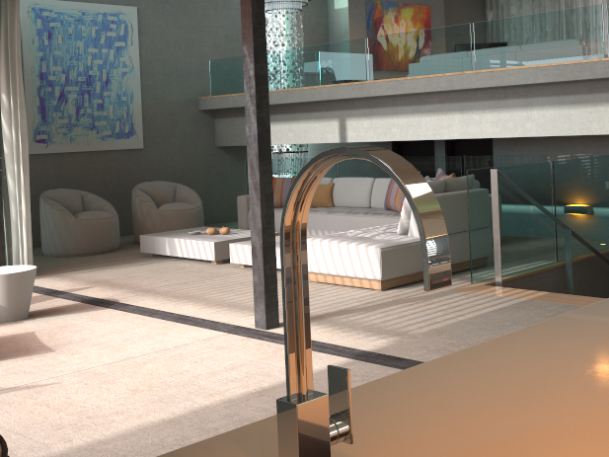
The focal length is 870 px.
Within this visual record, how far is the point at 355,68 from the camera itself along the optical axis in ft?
36.7

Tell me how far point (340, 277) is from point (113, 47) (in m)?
6.32

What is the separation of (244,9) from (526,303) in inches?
118

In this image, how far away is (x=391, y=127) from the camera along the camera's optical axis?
35.9ft

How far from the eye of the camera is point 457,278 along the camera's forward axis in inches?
305

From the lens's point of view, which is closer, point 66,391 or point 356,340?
point 66,391

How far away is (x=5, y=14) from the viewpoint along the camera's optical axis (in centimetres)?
924

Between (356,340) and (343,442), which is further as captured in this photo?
(356,340)

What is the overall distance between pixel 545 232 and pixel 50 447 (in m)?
5.38

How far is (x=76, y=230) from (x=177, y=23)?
401 cm

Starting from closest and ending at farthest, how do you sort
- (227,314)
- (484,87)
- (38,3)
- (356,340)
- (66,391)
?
(66,391)
(356,340)
(227,314)
(484,87)
(38,3)

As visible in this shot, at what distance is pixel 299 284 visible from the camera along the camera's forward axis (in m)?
1.14

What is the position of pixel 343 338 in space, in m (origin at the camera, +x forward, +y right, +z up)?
(5.83, 0.26, -0.71)

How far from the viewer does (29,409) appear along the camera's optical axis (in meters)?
4.81

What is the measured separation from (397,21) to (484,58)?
6207mm

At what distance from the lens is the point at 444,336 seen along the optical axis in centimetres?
571

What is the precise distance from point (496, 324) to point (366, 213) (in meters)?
4.09

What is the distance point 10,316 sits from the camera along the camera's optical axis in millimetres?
7118

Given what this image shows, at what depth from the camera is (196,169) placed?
1350 centimetres

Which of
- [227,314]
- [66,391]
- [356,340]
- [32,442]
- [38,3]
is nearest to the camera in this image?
[32,442]

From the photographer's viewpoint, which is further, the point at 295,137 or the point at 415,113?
the point at 295,137

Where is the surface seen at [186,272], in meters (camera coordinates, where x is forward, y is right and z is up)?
(9.00, -1.18, -0.43)

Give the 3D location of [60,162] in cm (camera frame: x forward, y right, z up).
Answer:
(1202, -327, 91)
